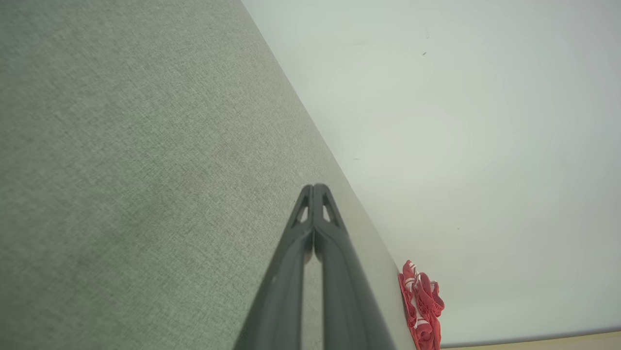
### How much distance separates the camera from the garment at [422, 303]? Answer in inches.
about 23.5 in

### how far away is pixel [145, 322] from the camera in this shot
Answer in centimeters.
about 13.7 cm

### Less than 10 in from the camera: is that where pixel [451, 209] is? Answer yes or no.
no

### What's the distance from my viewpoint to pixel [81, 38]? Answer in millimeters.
about 150 mm

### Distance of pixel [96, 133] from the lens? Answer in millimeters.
about 142 mm

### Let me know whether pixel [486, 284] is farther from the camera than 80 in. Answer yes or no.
no

